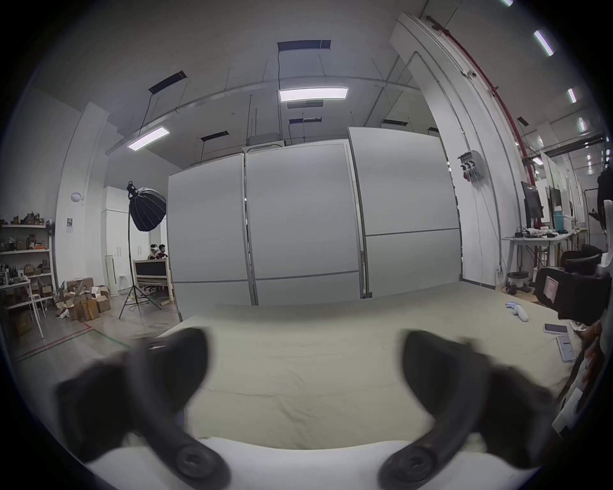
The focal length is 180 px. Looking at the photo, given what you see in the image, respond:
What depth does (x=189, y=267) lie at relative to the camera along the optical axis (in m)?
1.61

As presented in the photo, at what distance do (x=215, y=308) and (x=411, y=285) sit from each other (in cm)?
172.4

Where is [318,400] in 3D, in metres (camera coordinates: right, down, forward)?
(0.031, 0.417, 0.369)

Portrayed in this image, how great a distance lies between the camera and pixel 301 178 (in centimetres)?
157.9

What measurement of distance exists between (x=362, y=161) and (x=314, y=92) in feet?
6.96

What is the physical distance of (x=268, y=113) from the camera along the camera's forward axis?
5213mm

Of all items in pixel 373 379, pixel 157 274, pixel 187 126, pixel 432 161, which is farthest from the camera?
pixel 187 126

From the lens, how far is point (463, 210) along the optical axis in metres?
2.00

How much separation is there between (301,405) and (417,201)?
184.3cm

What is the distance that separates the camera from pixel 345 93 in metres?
2.48

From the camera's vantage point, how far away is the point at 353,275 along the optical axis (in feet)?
5.16

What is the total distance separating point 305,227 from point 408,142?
146.1cm

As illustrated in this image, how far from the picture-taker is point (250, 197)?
1.59 meters

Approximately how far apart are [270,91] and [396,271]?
5899mm

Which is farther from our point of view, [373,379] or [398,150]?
[398,150]

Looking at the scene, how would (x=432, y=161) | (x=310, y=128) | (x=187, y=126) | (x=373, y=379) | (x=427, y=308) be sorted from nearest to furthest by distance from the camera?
(x=373, y=379) → (x=427, y=308) → (x=432, y=161) → (x=187, y=126) → (x=310, y=128)

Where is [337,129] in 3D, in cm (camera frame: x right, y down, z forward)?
(134.7, -502.5, 675.4)

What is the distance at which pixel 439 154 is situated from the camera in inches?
60.51

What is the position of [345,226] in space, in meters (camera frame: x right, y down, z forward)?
(0.346, -0.175, 1.572)

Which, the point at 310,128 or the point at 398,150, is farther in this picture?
the point at 310,128

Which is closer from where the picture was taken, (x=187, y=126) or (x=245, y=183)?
(x=245, y=183)

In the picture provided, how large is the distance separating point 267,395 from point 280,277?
1.21 meters

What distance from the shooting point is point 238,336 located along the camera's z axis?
0.76m
